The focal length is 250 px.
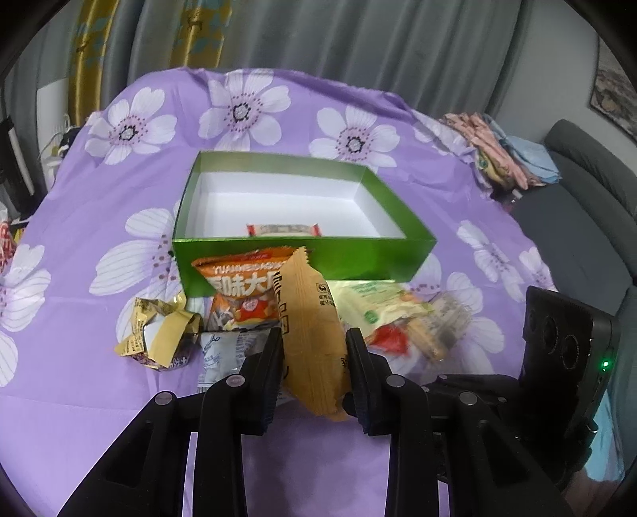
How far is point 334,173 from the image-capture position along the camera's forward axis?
37.5 cm

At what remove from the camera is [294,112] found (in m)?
0.505

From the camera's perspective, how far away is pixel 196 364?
168mm

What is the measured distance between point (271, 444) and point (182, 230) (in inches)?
7.44

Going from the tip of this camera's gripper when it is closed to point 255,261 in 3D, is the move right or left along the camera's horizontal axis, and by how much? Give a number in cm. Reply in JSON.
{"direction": "left", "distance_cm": 3.9}

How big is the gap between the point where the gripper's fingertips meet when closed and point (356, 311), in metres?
0.089

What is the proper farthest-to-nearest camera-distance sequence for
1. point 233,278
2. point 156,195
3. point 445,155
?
point 445,155
point 156,195
point 233,278

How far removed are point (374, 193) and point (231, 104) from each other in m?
0.395

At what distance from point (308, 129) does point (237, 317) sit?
53.2 cm

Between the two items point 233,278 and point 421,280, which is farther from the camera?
point 421,280

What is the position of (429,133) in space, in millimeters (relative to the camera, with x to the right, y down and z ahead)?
(326, -398, 570)

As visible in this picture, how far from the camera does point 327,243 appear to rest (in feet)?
0.685

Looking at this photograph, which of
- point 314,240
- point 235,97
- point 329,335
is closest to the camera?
point 329,335

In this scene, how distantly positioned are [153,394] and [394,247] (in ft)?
0.836

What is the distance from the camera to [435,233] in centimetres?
42.4

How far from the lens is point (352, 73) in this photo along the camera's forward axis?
80.7 centimetres

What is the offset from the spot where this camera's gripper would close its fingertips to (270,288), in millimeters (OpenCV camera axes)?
(-30, -23, 32)

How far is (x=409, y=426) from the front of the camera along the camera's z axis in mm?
54

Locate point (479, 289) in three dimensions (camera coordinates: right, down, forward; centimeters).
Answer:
(26.7, 3.0, 33.8)

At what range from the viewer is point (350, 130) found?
0.555 meters

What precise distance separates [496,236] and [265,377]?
77.1cm

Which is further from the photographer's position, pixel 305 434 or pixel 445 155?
pixel 445 155

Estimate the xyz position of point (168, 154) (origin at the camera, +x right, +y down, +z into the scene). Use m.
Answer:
(-0.305, -0.241, 0.397)

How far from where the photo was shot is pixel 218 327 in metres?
0.178

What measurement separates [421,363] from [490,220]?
68.0 cm

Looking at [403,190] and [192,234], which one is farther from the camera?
[403,190]

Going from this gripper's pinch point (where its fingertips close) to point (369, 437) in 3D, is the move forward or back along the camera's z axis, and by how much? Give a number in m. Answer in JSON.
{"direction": "forward", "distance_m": 0.025}
